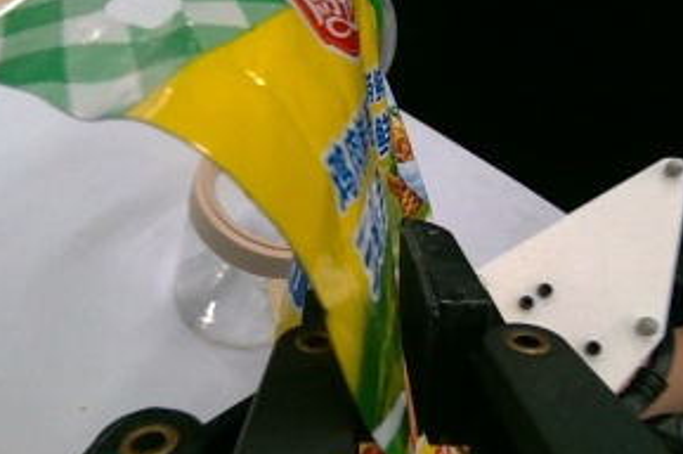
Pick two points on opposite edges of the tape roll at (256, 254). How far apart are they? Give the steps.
Actual span ≈ 5.8 cm
Edges: (191, 183), (274, 277)
Span in pixels = √((274 − 191)² + (277 − 183)²) = 125 px
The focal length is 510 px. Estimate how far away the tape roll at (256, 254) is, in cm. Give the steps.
Distance from the camera = focal length × actual span ÷ span in pixels = 510 × 5.8 ÷ 125 = 23.7 cm
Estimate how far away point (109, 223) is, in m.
0.315
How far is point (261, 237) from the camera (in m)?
0.229
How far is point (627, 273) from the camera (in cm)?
16.0
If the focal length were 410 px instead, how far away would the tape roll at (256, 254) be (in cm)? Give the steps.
Distance from the camera = focal length × actual span ÷ span in pixels = 410 × 5.8 ÷ 125 = 19.0 cm
